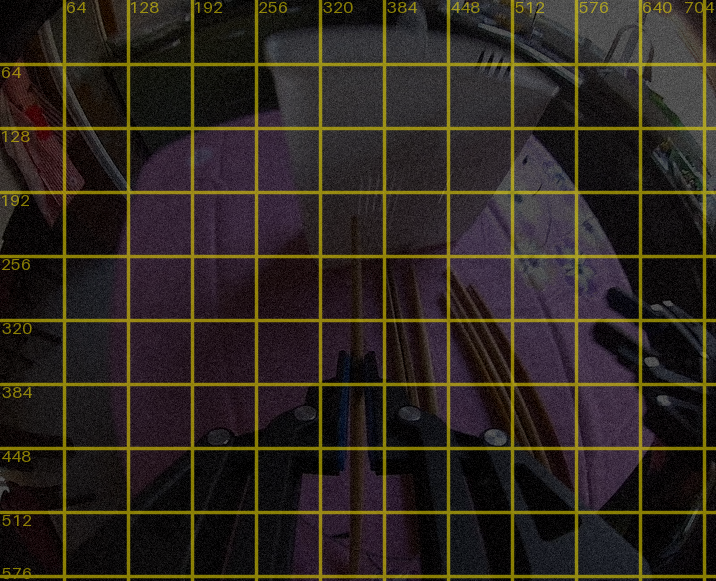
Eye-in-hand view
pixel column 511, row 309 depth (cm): 20.8
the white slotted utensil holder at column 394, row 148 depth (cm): 11.3
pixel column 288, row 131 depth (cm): 9.7
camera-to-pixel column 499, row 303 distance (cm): 21.0
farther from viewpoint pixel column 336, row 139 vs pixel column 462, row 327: pixel column 462, row 327
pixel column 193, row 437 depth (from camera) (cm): 15.8
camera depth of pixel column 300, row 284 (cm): 20.9
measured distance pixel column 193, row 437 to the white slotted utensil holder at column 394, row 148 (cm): 22.5
